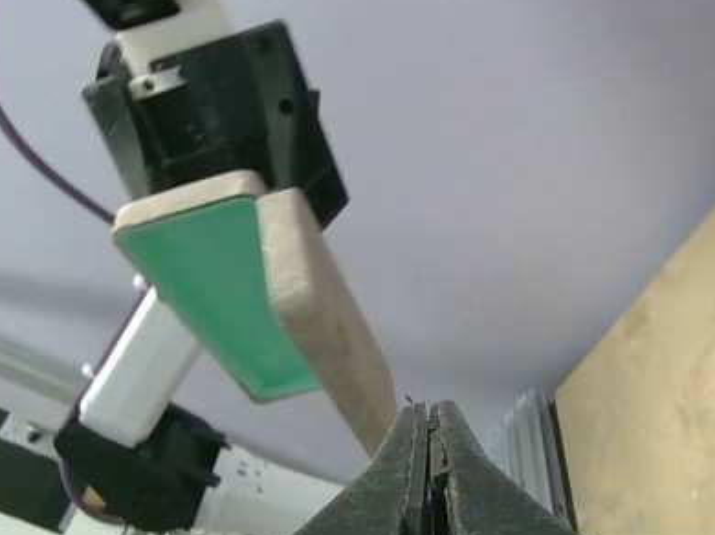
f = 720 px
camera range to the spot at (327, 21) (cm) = 71.6
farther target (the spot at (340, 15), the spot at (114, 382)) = spot at (340, 15)
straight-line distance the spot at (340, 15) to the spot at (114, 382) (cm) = 39.8
